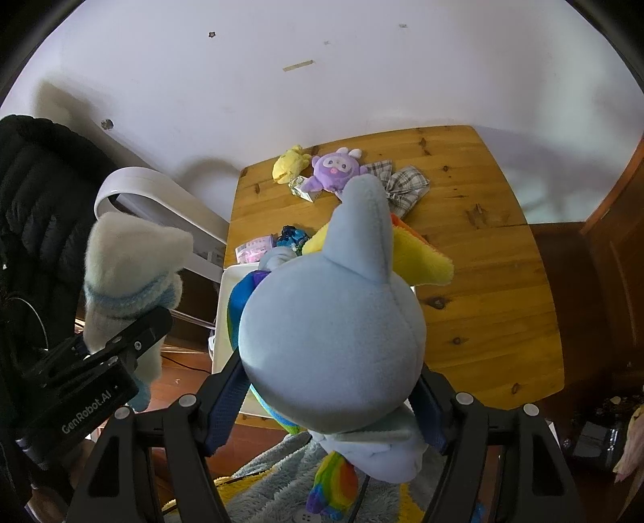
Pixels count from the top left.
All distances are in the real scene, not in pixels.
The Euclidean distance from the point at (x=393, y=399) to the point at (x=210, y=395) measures seven centimetres.
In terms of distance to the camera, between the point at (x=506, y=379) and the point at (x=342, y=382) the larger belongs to the point at (x=506, y=379).
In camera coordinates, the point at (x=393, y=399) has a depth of eight centimetres.
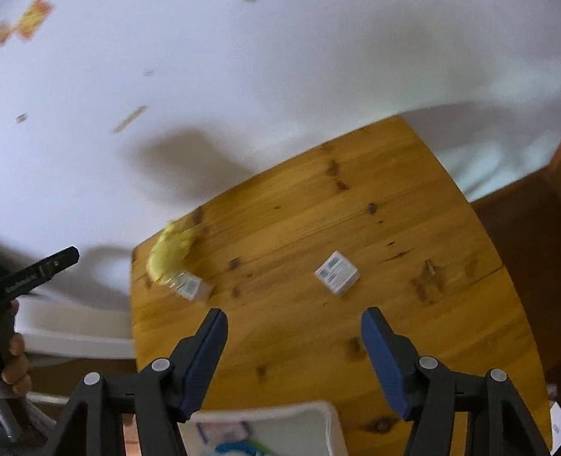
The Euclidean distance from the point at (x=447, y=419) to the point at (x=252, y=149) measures forty-four centimetres.
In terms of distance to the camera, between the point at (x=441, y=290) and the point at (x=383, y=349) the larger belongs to the point at (x=441, y=290).
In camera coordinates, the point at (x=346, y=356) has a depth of twenty-nine centimetres.
